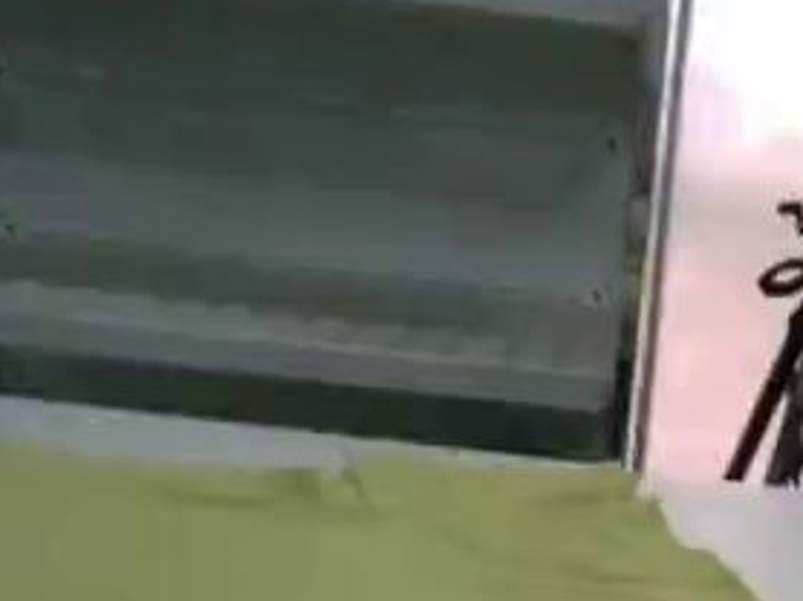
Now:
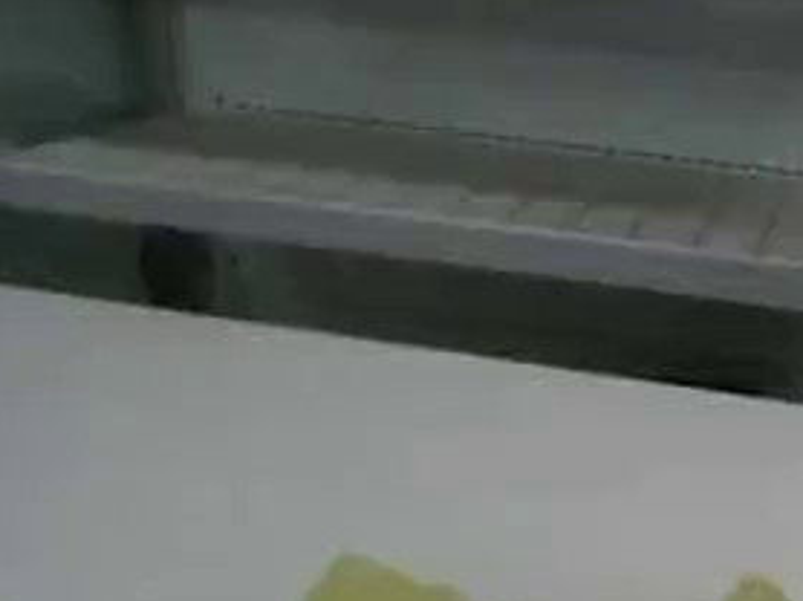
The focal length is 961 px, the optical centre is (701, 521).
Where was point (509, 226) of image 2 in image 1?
[283, 339]
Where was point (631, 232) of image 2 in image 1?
[392, 343]
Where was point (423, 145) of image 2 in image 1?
[211, 271]
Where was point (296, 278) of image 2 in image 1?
[86, 391]
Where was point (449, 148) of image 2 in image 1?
[235, 274]
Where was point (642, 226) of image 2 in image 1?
[404, 339]
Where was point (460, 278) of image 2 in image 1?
[250, 389]
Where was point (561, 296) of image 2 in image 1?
[346, 404]
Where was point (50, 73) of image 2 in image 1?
out of view
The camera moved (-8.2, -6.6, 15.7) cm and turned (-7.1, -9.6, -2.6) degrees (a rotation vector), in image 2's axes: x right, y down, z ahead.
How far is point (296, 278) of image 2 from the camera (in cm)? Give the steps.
Same point in image 1: (86, 391)
Lens distortion: too large to triangulate
Estimated depth ~ 125.2 cm
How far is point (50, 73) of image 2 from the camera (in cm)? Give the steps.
Same point in image 1: out of view, so can't triangulate
Estimated depth ~ 102.4 cm
